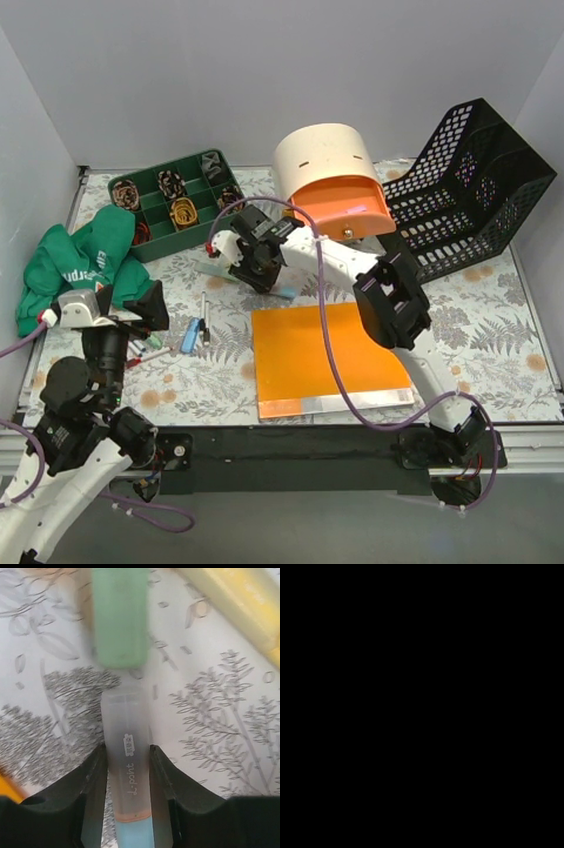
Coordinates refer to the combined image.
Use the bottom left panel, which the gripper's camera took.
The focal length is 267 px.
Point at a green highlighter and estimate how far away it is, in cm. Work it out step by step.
Pixel: (118, 612)
Endpoints: (94, 609), (147, 609)
Size in pixels = 147 − 94 = 53 px
Real size ≈ 2.2 cm
Distance = focal length × real size ÷ size in pixels = 267 × 2.2 ÷ 53 = 11.1 cm
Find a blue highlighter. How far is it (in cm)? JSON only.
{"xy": [127, 775], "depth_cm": 14.5}
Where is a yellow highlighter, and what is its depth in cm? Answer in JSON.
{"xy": [260, 606], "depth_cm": 11.6}
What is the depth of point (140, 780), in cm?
14.7
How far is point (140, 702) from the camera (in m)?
0.135
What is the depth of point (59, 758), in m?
0.153
